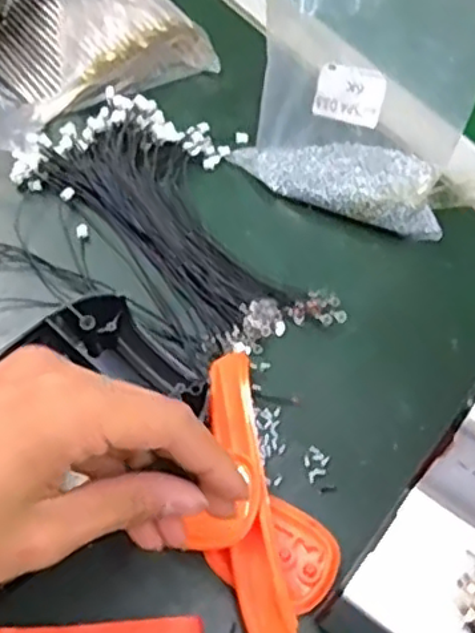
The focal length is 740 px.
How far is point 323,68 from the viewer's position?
432 mm

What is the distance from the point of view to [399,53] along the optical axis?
42.7 cm

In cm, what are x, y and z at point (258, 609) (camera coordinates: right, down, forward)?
(0.9, 13.2, 32.4)

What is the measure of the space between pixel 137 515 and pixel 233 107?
0.324 metres

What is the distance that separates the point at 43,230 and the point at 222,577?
0.778 feet

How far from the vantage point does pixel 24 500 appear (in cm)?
24.1

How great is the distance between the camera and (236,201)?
47.5 centimetres

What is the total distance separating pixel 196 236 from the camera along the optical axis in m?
0.449

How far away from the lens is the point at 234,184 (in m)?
0.483

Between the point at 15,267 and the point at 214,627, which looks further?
the point at 15,267

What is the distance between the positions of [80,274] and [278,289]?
0.117 meters

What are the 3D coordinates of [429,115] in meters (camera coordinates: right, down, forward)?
(0.112, -0.117, 0.437)

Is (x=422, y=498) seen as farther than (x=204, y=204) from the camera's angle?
No

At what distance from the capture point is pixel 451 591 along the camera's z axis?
27.3 cm

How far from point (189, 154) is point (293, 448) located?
0.689ft

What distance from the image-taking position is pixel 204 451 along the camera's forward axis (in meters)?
0.266

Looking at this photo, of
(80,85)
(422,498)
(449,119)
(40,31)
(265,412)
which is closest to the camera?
(422,498)

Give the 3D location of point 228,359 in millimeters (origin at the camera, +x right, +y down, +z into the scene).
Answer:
(-5, 24, 403)

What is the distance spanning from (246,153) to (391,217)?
4.15 inches

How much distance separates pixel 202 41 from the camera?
1.781ft

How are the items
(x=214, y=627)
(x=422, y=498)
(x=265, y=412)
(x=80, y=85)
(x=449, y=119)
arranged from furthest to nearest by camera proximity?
(x=80, y=85) > (x=449, y=119) > (x=265, y=412) > (x=214, y=627) > (x=422, y=498)

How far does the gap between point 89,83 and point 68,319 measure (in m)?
0.185
